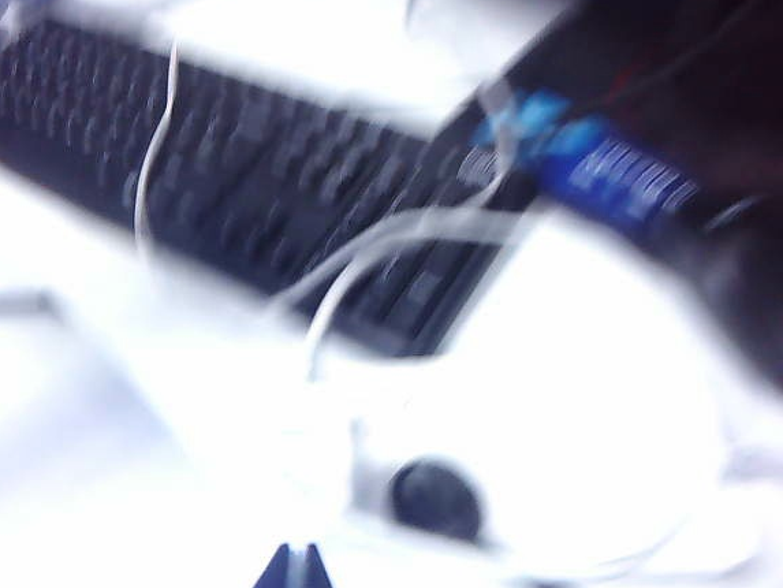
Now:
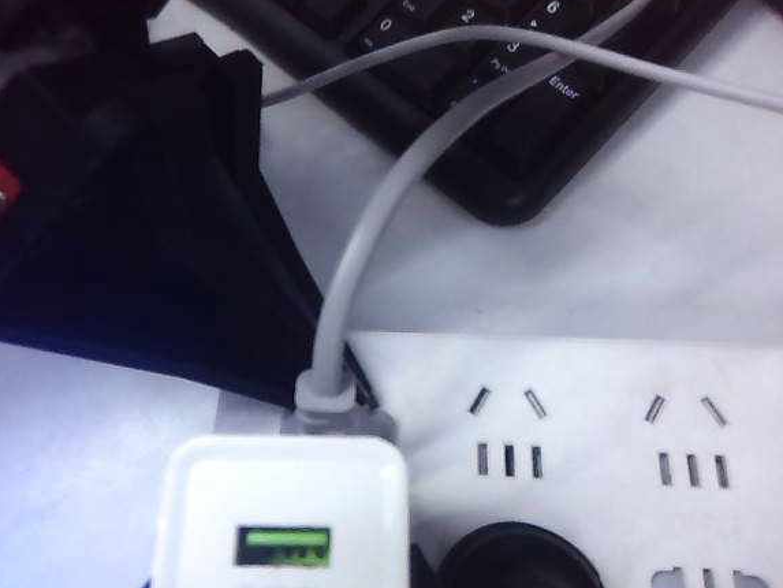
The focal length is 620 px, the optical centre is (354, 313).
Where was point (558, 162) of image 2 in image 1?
[425, 310]
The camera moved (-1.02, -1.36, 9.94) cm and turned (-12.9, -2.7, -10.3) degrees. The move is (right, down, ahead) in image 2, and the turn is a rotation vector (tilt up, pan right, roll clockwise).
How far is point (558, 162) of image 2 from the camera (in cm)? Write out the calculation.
Match in image 1: (425, 310)
Lens distortion: small
With the camera's turn undone = (425, 310) rotated by (12.9, 2.7, 10.3) degrees = (469, 184)
Parallax in x = 469 - 558 = -89 px
Pixels from centre = 469 - 354 = 115 px
Depth = (focal length * move right - pixels from centre * move ahead) / parallax = (620 * (-1.02) - 115 * 9.94) / (-89) = (-632.4 - 1143.1) / (-89) = -1775.5 / (-89) = 19.9 cm
